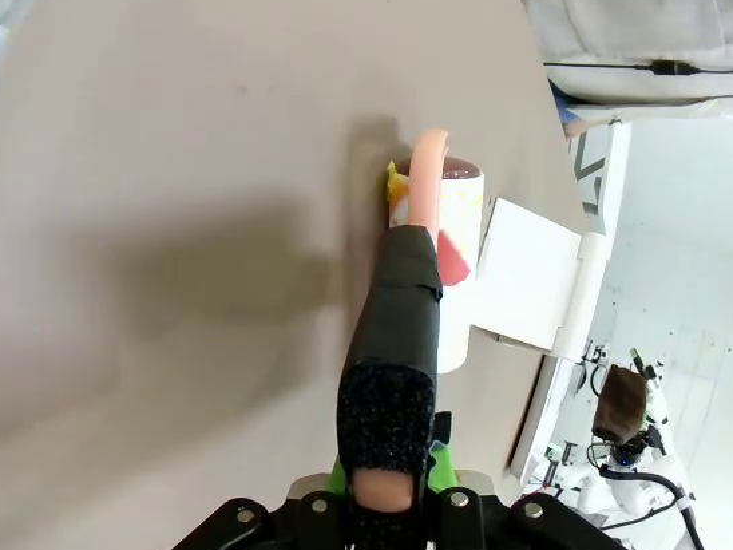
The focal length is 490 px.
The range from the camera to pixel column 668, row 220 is 3382 millimetres.
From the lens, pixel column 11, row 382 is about 102 millimetres away.
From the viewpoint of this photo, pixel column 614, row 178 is 1267 millimetres away.
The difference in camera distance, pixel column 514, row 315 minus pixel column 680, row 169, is -2442 millimetres.
